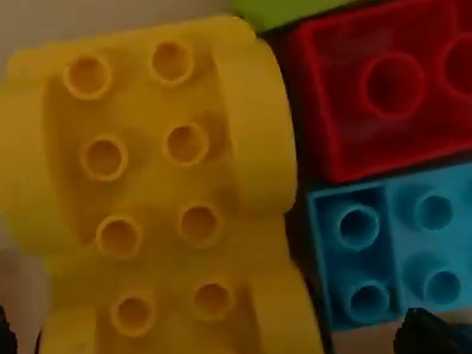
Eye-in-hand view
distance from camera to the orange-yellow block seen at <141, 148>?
The z-distance from the camera to the orange-yellow block seen at <141, 148> is 9cm.
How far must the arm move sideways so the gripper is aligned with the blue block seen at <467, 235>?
Measured left/right from the fingertips, the blue block seen at <467, 235> sits 6cm to the right.
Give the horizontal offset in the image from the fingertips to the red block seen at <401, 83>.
The sideways correction needed to align the end effector with the red block seen at <401, 83> is 4cm to the right.
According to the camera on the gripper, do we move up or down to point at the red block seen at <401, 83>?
In this camera frame, the fingers aim at the red block seen at <401, 83> once they move up.
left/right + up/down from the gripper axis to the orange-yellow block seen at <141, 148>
The in-plane displacement from the gripper axis to the orange-yellow block seen at <141, 148> amounts to 1cm to the left and 4cm up.
